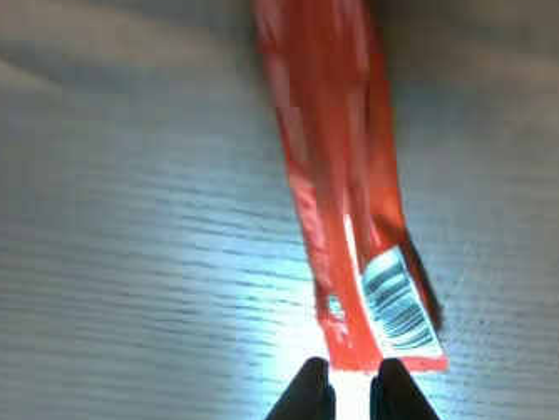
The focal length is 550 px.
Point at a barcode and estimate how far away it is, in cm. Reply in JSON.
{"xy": [385, 278], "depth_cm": 14.0}
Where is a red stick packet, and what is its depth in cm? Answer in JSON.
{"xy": [315, 27], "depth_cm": 11.9}
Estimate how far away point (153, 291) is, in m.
0.153
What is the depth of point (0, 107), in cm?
13.6
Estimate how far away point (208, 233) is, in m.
0.147
